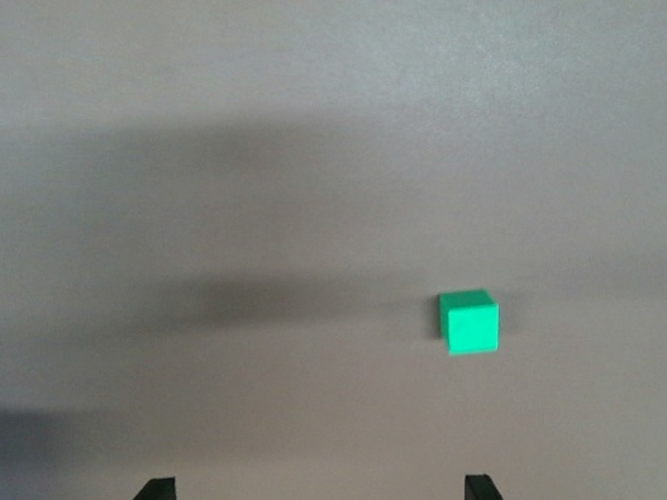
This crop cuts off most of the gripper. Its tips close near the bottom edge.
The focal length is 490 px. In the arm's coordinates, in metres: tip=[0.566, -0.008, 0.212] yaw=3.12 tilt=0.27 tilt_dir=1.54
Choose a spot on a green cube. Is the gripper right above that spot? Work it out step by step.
Green cube: at (467, 323)
Where the gripper would land: (336, 276)
Offset right in the image ≈ 0.094 m
Offset up in the image ≈ -0.024 m
Image right, in the arm's axes = (cos(yaw), sin(yaw)) = (cos(3.12), sin(3.12)) = (-1.000, 0.022)
Image up, in the arm's axes = (-sin(yaw), cos(yaw)) = (-0.022, -1.000)
Move = offset right * image right + offset up * image up = 0.094 * (-1.000, 0.022) + (-0.024) * (-0.022, -1.000) = (-0.093, 0.026) m
Goal = tip + move = (0.566, -0.008) + (-0.093, 0.026) = (0.473, 0.018) m
Length of the move = sqrt((-0.093)^2 + 0.026^2) = 0.097 m
Lined up (within 0.02 m)? 0.097 >= 0.02, so no
